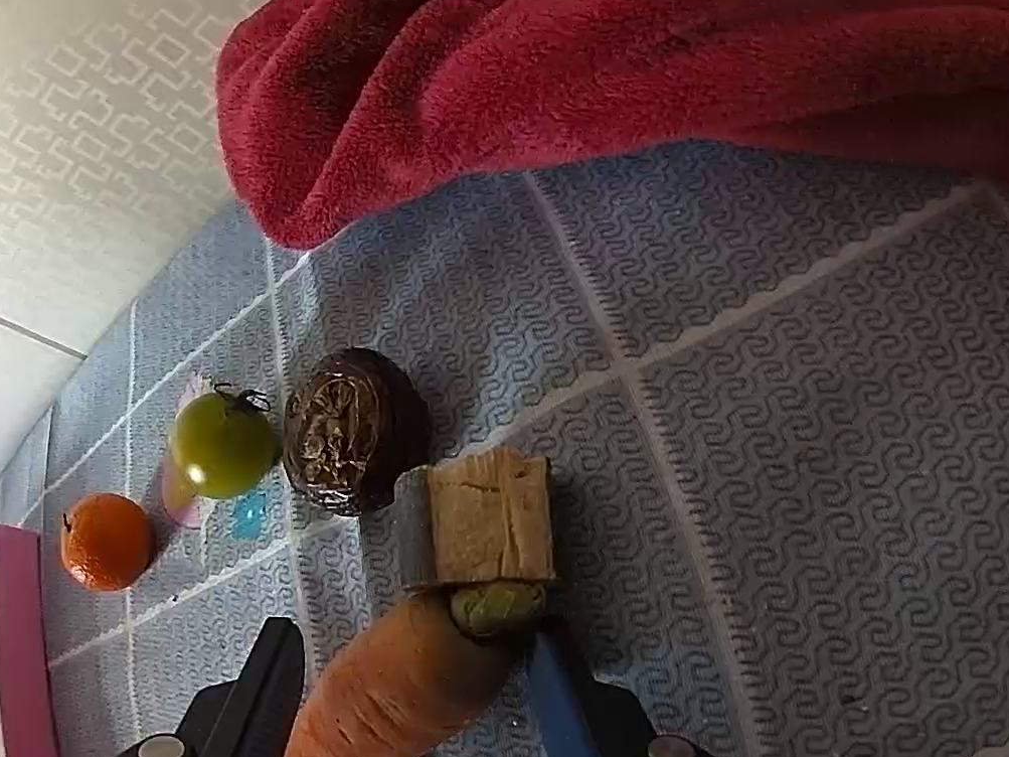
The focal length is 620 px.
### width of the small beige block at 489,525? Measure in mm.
31

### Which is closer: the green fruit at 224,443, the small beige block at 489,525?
small beige block

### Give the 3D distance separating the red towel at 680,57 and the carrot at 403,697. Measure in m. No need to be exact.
0.15

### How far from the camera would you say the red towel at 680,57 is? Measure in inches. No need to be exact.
4

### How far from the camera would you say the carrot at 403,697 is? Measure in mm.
113

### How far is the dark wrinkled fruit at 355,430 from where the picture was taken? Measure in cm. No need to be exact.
15

